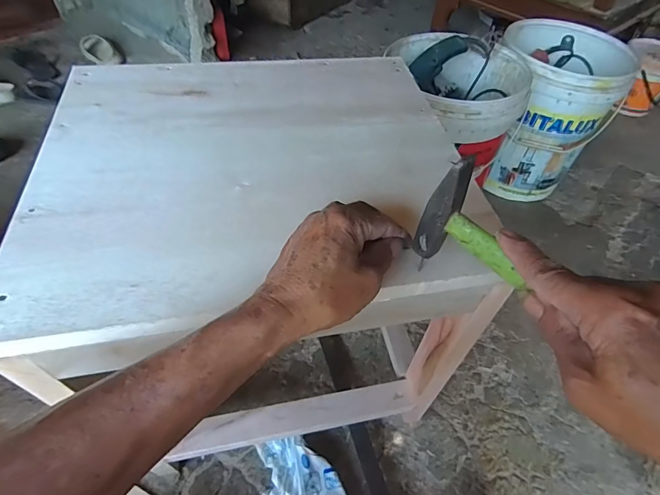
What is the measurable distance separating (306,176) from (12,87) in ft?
4.915

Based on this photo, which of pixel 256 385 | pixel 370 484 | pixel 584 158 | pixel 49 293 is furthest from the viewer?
pixel 584 158

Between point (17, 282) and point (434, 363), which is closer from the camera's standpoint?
point (17, 282)

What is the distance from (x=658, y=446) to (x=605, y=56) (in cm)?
114.4

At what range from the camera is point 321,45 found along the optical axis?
168.1 cm

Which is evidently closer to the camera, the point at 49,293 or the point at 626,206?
the point at 49,293

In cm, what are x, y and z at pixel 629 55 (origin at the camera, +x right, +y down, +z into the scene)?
(74.7, -47.9, 97.1)

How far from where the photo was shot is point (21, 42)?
1684 mm

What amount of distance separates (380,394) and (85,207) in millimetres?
502

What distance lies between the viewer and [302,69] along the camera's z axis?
557 millimetres

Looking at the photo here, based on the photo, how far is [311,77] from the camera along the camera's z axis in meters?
0.544

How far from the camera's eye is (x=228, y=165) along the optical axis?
0.430m

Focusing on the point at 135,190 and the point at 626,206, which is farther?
the point at 626,206

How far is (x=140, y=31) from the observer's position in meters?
1.652

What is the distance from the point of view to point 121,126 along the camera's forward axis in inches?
18.21

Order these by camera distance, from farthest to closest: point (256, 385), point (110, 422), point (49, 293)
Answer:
point (256, 385)
point (49, 293)
point (110, 422)

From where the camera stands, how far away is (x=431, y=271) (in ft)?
1.149

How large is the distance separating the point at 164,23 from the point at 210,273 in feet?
4.940

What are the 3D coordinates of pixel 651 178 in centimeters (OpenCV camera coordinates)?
(96.3, -20.7, 116.2)

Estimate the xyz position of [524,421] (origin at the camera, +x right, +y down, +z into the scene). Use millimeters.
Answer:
(356, 318, 721)

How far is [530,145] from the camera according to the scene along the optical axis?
95.8cm

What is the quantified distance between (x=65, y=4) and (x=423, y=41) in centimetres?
166.9

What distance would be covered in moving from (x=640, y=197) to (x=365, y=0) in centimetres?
162.2
